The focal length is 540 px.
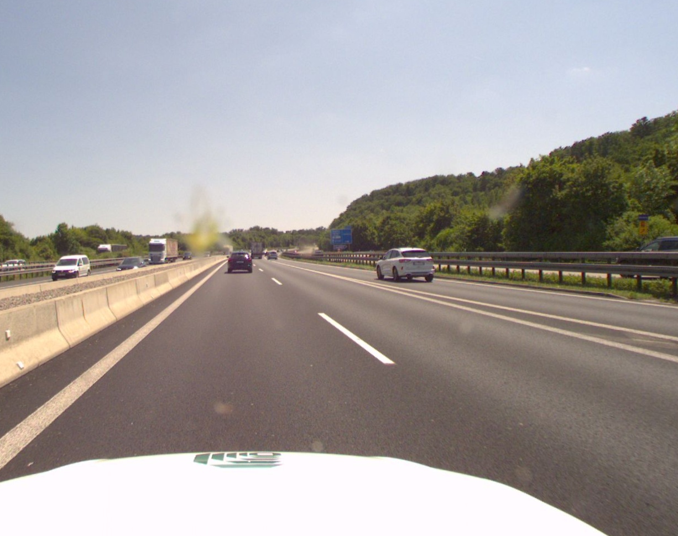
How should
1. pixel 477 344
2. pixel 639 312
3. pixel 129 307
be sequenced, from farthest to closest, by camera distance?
1. pixel 639 312
2. pixel 129 307
3. pixel 477 344

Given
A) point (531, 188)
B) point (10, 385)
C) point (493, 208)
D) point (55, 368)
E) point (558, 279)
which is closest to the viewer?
point (10, 385)

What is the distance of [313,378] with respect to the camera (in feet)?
21.7

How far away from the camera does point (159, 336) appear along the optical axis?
375 inches

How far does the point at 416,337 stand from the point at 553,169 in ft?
160

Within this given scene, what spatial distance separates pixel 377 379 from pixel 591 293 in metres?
15.4

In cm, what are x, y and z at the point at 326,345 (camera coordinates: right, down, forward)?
(-30, 125, 897)

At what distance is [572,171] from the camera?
51.3 m

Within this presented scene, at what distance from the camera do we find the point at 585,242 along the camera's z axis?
1915 inches

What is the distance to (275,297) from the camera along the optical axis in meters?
18.0

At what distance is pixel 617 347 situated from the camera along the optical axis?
930cm

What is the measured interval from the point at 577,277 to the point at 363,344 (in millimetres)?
17694

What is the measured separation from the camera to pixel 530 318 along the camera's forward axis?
509 inches

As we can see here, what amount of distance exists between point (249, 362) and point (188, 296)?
11.9 m

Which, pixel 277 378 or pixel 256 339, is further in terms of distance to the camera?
pixel 256 339

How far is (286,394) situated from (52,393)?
258 cm

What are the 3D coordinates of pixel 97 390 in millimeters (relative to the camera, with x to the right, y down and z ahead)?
(-2753, 1377, 5670)

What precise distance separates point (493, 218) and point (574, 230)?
20547mm

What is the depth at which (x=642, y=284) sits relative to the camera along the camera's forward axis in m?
20.0

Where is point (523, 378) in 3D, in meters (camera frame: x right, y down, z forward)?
(2.04, 1.26, 6.92)

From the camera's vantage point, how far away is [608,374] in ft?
23.8

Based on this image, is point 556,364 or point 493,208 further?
point 493,208

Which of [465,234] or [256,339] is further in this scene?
[465,234]
